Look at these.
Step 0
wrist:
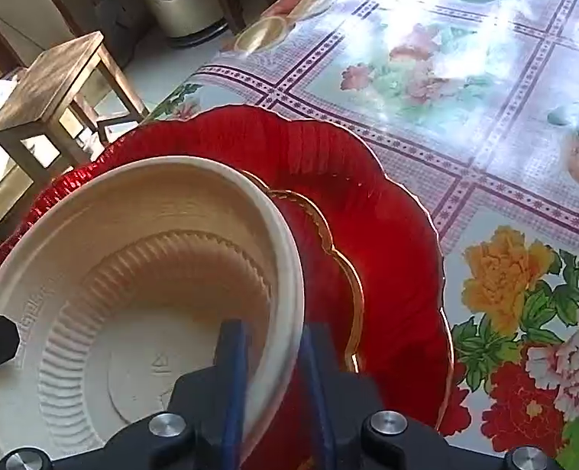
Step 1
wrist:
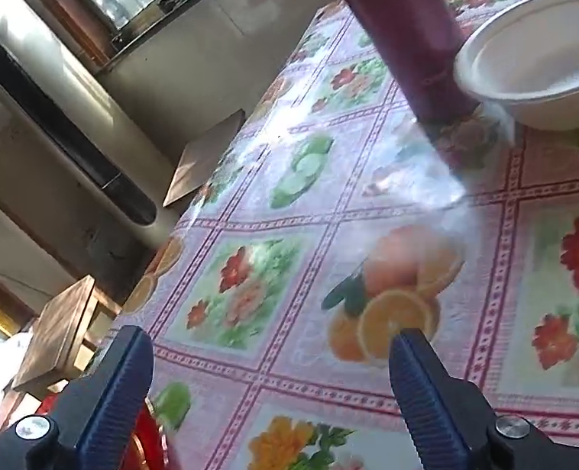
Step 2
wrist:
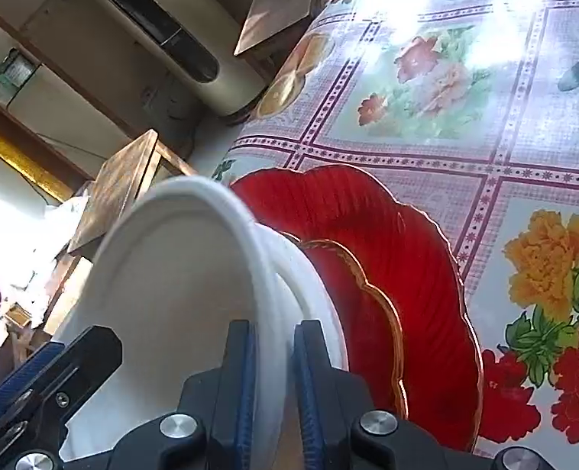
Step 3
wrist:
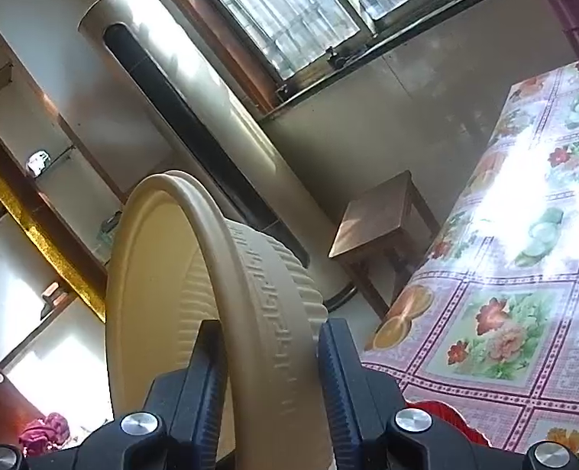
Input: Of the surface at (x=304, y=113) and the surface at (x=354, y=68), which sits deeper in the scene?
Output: the surface at (x=304, y=113)
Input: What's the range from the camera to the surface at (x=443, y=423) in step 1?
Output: 8.1 cm
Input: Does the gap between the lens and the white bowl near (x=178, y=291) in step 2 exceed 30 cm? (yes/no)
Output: no
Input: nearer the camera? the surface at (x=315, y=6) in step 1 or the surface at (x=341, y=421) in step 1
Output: the surface at (x=341, y=421) in step 1
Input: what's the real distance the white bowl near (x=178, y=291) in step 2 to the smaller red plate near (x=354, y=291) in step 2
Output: 6.8 cm
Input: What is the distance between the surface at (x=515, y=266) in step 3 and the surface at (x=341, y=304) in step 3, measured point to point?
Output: 169.6 cm
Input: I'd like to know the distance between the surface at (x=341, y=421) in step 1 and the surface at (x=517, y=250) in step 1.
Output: 11.7 cm
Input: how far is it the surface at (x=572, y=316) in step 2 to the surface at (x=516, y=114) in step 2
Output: 10.2 cm
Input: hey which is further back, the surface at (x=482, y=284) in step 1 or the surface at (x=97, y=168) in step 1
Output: the surface at (x=97, y=168) in step 1
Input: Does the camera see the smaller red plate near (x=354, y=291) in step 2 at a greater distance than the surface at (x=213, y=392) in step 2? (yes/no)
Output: yes
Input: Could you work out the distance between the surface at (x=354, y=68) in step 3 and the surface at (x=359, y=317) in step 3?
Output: 99.3 cm
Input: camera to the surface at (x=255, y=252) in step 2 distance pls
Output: 11.9 cm
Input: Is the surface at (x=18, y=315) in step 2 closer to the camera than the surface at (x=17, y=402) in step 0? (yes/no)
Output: no
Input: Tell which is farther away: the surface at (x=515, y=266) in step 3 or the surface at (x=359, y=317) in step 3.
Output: the surface at (x=359, y=317) in step 3
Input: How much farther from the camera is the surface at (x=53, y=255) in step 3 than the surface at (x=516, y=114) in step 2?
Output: 158.4 cm
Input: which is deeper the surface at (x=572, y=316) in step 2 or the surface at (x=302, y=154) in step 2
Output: the surface at (x=302, y=154) in step 2
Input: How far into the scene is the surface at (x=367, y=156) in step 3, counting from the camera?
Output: 193.7 cm
